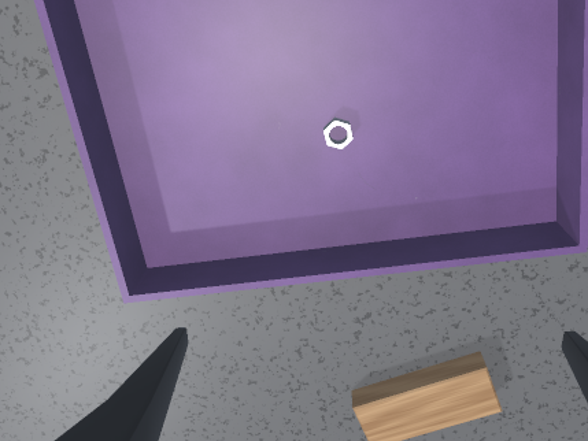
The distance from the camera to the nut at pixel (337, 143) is 26.5 centimeters.
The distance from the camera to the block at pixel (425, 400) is 31.3 centimeters.
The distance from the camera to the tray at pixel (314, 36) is 25.0 centimeters.
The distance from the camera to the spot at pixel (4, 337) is 33.3 centimeters.
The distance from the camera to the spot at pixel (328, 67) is 25.6 centimeters.
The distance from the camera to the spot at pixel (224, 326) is 32.1 centimeters.
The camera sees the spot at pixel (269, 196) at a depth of 28.4 centimeters.
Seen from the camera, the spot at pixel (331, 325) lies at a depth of 31.6 centimeters.
